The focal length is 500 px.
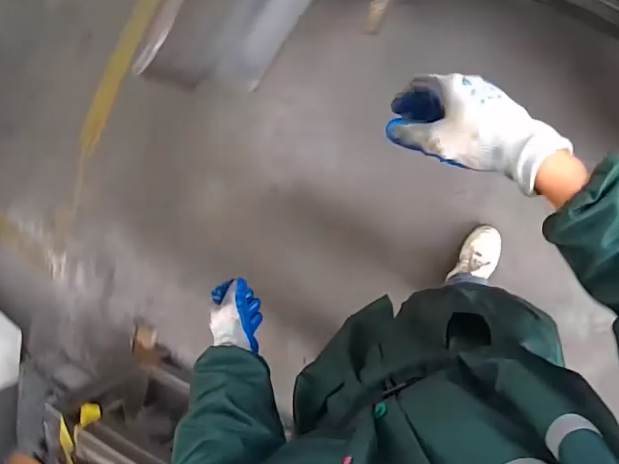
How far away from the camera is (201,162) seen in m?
1.447

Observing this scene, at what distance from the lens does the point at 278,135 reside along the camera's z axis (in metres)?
1.390

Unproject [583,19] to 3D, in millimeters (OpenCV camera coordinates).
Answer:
(675, -556, 1037)

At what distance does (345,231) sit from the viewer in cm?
137.2

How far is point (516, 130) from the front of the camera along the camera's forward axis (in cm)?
34.8

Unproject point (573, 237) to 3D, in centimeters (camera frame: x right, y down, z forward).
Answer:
(19.9, 0.6, 33.6)

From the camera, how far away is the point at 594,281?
1.164 ft

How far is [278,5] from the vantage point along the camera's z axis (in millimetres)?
568

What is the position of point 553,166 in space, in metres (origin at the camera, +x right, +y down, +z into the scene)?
(0.184, -0.050, 0.341)

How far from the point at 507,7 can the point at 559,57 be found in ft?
0.647

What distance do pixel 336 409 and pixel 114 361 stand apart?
4.143 feet

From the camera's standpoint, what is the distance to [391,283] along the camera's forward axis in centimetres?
136.5

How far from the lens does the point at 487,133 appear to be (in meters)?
0.357

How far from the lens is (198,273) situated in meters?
1.500
